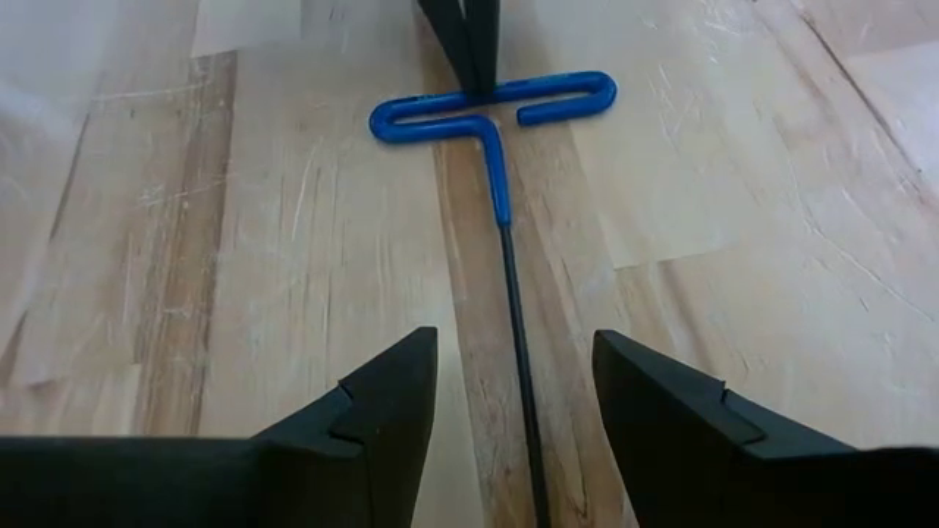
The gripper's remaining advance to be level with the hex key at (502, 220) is 35 mm.
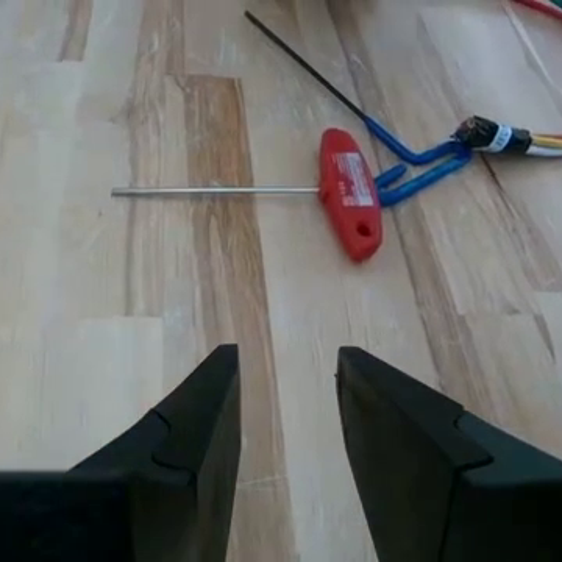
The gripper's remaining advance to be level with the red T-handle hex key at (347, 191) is 143 mm.
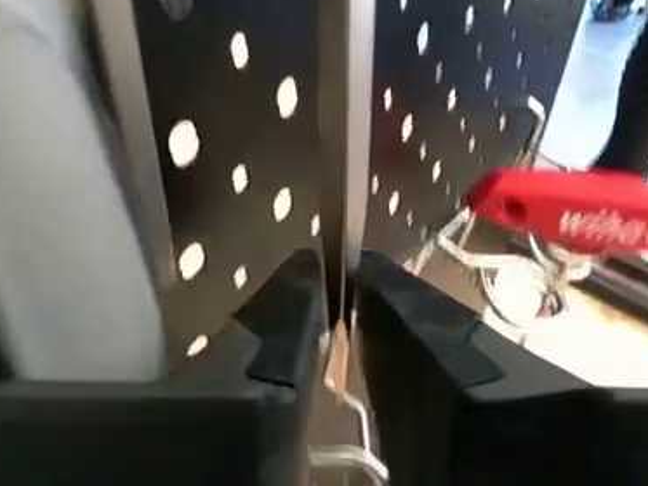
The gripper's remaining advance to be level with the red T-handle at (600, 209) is 55 mm.
